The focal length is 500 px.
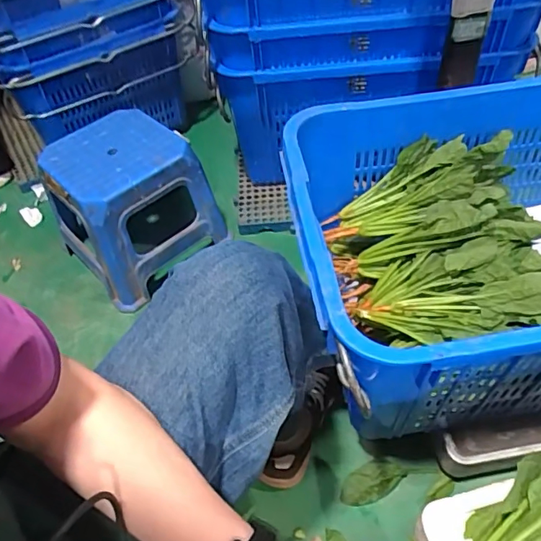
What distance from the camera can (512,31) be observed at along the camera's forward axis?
2.729 feet

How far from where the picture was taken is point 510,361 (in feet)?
1.742

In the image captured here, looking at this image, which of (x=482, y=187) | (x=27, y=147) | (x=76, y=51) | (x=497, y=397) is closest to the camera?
(x=497, y=397)

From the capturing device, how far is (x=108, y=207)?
85.2 cm

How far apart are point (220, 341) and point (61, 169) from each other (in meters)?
0.660

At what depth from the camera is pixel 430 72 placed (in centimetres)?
87.4

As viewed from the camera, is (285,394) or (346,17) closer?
(285,394)

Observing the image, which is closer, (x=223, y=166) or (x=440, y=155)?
(x=440, y=155)

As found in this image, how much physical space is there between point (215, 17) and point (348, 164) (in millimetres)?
336

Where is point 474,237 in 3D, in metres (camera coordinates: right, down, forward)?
(0.272, -0.044, 0.665)

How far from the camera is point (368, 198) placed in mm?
780

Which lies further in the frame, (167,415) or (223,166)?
(223,166)

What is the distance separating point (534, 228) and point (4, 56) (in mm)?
1026

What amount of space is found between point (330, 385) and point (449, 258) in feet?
0.970

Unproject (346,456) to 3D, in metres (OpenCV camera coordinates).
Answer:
(0.120, 0.294, 0.787)

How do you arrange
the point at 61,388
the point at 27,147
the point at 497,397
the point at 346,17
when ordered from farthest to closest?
the point at 27,147, the point at 346,17, the point at 497,397, the point at 61,388

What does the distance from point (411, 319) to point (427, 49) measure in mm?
495

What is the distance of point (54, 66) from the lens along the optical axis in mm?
1019

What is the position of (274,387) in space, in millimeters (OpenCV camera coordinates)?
(3, 98, 416)

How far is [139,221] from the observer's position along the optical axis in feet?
3.861

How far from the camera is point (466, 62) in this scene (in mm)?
755

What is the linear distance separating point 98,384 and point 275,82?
691 millimetres

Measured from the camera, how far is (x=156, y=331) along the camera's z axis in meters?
0.402
